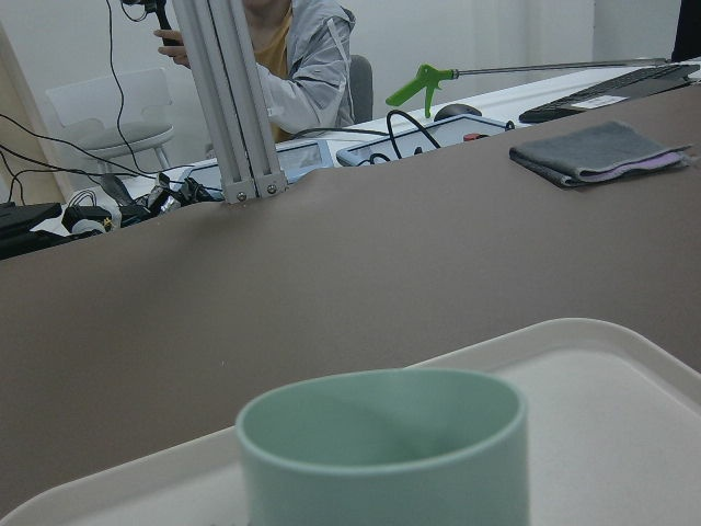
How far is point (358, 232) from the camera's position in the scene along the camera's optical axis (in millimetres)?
435

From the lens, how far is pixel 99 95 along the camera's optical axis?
82.14 inches

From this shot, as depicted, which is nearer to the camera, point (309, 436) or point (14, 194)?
point (309, 436)

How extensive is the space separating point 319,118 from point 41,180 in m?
0.627

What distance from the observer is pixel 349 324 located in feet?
1.038

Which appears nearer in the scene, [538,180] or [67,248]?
[538,180]

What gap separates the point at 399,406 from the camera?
0.635 feet

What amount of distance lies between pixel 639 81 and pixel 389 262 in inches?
35.55

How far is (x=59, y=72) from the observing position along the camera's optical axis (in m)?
2.075

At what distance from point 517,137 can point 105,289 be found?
0.468 metres

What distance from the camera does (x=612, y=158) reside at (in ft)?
1.524

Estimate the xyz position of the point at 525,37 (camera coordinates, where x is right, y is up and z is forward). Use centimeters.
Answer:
(77.7, 101.2, 226.0)

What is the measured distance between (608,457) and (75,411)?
0.889 feet

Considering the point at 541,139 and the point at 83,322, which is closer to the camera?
the point at 83,322

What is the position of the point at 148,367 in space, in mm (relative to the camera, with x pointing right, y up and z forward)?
(-124, -63, 311)

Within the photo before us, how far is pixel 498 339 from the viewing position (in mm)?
255

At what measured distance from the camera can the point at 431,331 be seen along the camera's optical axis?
11.72 inches

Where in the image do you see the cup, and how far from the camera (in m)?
[383,449], 0.186 m
